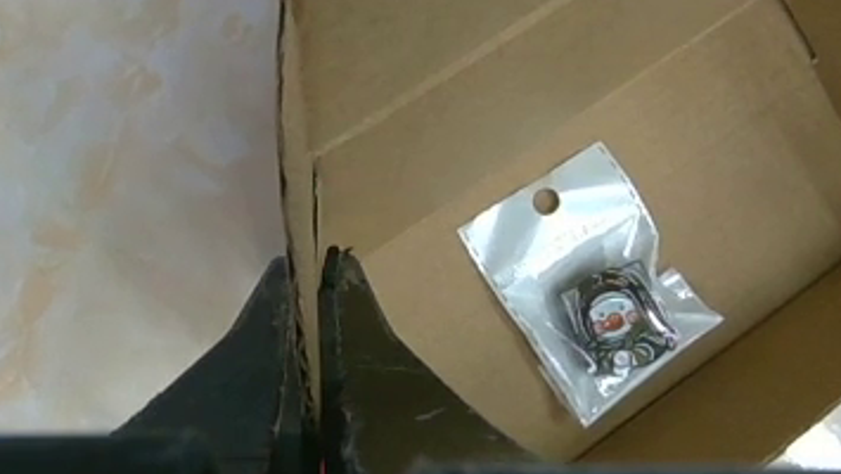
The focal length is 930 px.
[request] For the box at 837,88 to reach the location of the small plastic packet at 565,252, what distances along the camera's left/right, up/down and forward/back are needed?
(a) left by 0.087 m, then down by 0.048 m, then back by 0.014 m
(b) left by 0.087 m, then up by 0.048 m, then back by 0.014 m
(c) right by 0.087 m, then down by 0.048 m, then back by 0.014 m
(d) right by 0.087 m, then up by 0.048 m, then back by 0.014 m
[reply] (a)
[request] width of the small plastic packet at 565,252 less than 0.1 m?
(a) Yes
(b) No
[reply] (a)
